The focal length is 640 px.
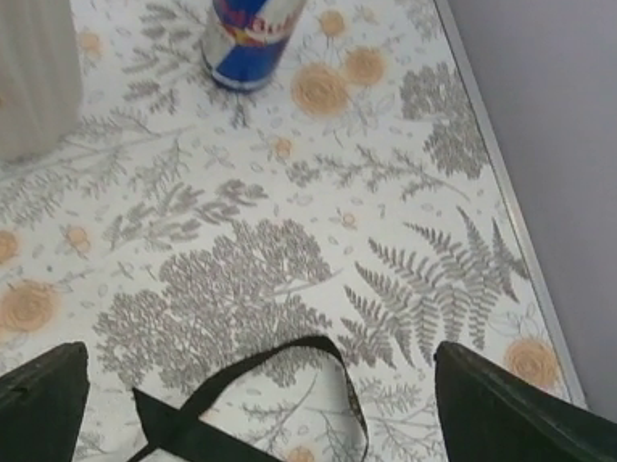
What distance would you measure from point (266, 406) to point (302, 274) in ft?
0.284

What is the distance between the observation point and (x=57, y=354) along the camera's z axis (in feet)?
0.418

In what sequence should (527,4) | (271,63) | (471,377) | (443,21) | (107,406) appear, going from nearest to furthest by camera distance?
1. (471,377)
2. (107,406)
3. (271,63)
4. (527,4)
5. (443,21)

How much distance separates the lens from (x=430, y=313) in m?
0.425

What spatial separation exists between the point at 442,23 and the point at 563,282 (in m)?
0.214

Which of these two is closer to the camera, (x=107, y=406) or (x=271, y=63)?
(x=107, y=406)

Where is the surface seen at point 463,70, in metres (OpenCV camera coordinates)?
(0.115, -0.120, 0.492)

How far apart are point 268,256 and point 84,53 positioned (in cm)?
17.7

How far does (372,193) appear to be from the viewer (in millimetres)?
437

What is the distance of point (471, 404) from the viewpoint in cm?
12.2

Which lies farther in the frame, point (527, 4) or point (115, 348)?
point (527, 4)

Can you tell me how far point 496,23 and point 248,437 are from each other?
34.6cm

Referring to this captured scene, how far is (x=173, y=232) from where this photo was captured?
39.2cm

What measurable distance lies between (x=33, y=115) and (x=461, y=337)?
0.977ft

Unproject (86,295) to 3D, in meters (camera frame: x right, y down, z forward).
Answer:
(-0.132, 0.038, 0.366)

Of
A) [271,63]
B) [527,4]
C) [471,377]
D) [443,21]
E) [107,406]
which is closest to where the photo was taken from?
[471,377]

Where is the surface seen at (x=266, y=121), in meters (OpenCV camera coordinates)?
(-0.029, -0.073, 0.430)

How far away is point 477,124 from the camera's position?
47.8cm

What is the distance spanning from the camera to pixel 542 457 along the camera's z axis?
0.092 meters

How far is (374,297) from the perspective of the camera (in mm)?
417

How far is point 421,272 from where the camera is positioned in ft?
1.413

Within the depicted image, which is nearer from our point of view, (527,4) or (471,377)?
(471,377)

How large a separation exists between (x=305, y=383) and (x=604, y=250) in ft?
0.725
